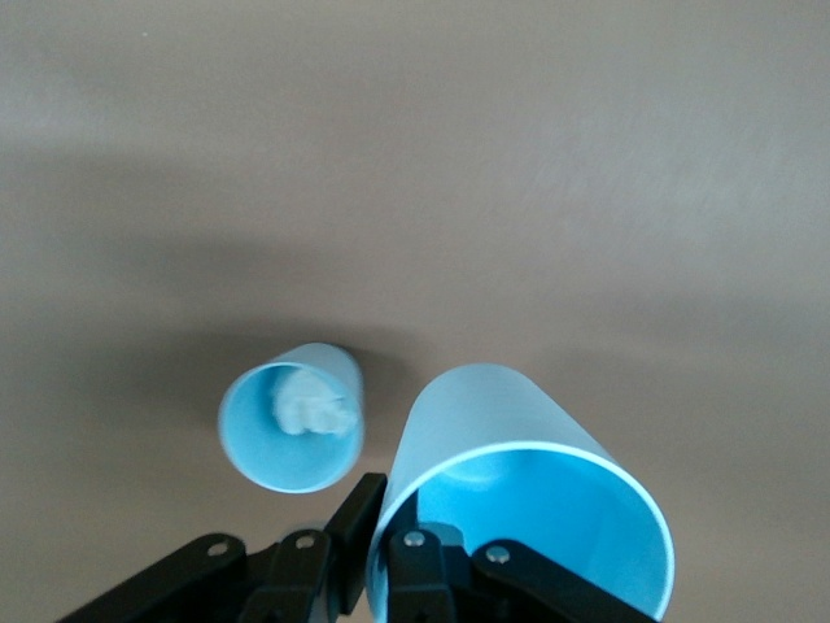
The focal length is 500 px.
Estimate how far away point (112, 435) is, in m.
0.356
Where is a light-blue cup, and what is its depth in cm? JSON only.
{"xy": [499, 466], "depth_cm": 21.5}
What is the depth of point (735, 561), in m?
0.372
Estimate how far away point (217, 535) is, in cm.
11.6
